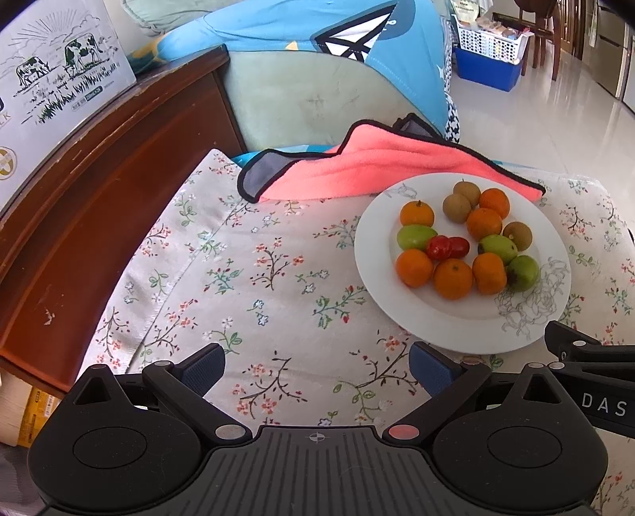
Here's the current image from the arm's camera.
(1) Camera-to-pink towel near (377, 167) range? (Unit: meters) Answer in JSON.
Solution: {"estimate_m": 0.309}
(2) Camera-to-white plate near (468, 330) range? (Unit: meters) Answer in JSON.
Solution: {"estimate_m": 0.195}
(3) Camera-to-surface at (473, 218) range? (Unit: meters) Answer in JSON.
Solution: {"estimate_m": 0.235}
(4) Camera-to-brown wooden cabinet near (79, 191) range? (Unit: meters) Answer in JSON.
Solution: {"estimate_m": 0.207}
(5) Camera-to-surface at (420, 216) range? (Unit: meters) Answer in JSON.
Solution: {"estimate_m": 0.247}
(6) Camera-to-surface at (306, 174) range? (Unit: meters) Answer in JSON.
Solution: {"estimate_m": 0.308}
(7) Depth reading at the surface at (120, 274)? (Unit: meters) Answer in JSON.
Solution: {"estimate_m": 0.272}
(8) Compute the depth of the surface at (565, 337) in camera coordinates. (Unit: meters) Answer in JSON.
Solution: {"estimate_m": 0.116}
